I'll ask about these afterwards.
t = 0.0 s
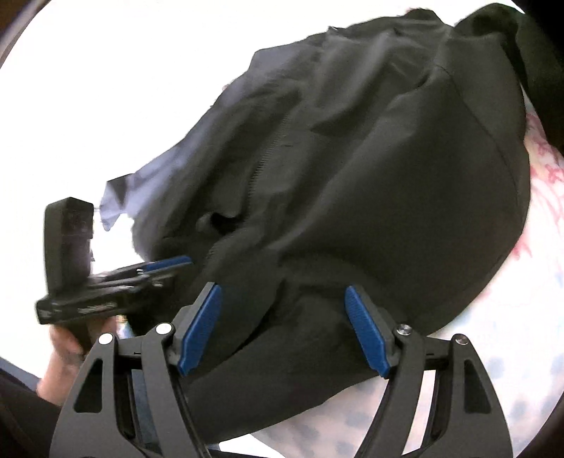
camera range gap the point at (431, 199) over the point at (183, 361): 56 millimeters
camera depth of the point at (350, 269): 140 millimeters
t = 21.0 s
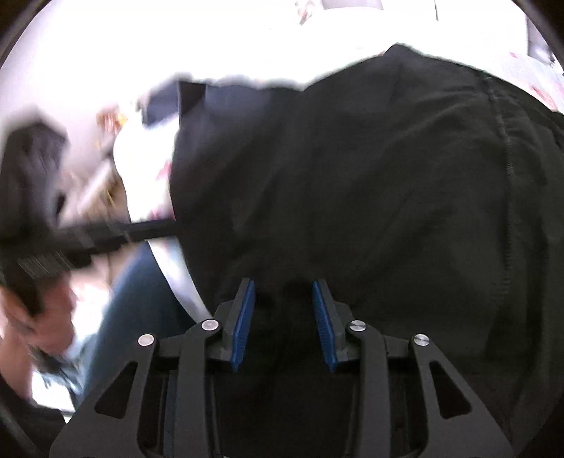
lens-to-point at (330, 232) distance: 149 millimeters
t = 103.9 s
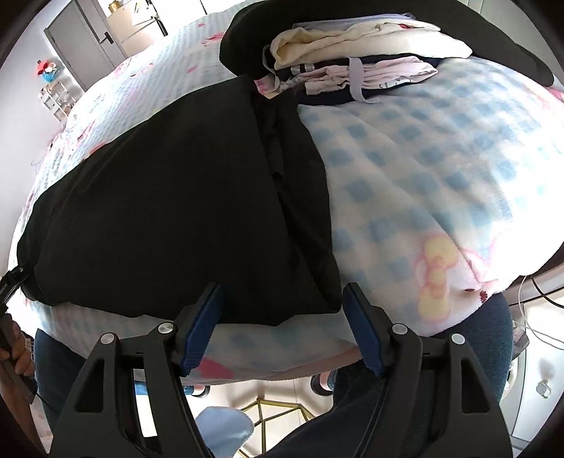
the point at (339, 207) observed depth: 141 millimeters
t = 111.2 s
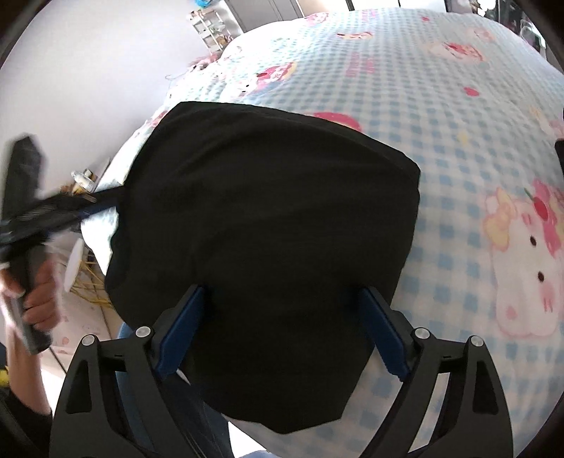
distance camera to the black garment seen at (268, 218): 137 millimeters
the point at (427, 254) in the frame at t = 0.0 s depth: 120 millimeters
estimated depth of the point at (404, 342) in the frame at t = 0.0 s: 65 millimeters
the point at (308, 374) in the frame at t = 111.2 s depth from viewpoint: 107 millimeters
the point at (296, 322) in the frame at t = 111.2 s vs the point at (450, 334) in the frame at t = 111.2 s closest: the point at (296, 322) in the frame at t = 111.2 s
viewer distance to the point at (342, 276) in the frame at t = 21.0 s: 141 millimeters
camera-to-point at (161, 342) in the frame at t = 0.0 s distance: 65 millimeters
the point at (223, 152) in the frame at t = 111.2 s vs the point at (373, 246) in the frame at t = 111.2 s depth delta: 38 millimeters
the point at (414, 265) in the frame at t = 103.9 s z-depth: 111 millimeters
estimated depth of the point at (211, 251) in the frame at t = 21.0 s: 161 millimeters
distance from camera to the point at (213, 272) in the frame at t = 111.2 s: 131 millimeters
